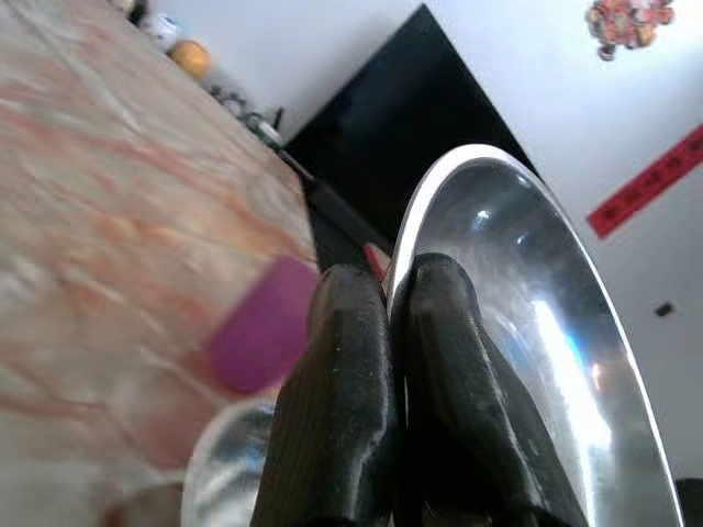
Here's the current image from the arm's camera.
What's farther from the viewpoint: the point at 506,276 or the point at 198,182?
The point at 198,182.
How far away from the viewer does the point at 56,381 sit?
0.207 m.
What's the distance between the point at 208,286 and the point at 506,276?
0.260 m.
The point at 538,227 — depth?
0.194 m.
Find the depth of the point at 47,203.
0.291 m.
For the log: distance between the point at 47,203 and the point at 198,182?
0.227 m.
How far does the point at 152,270 lie from the point of view of this shot?
0.326 m.
